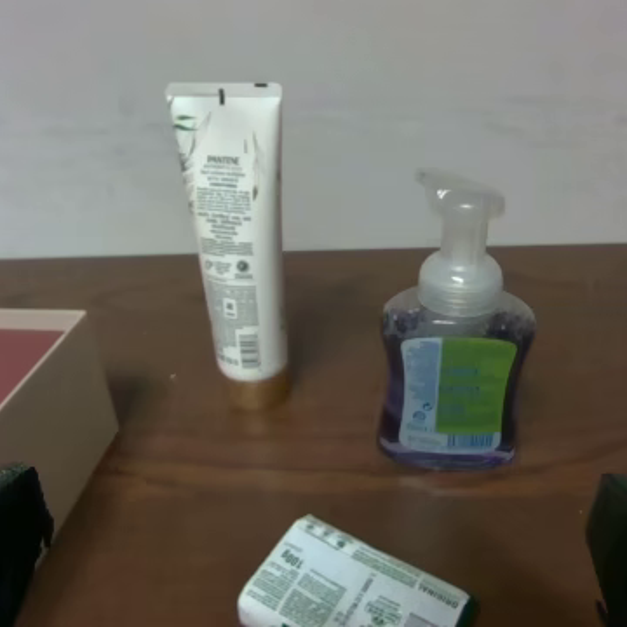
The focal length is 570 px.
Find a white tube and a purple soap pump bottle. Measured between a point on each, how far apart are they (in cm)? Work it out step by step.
White tube: at (222, 112), depth ≈ 31.2 cm
Purple soap pump bottle: at (458, 324), depth ≈ 28.3 cm
Gap in the image plane ≈ 17.0 cm
Depth gap = 31.2 - 28.3 = 2.9 cm
Total distance = √(gap in the image plane² + depth gap²) = √(17.0² + 2.9²) = 17.2 cm
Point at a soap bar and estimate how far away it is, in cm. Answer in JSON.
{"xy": [326, 582], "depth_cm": 24.3}
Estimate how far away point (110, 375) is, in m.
0.438
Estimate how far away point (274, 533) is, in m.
0.300
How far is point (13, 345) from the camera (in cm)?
35.2
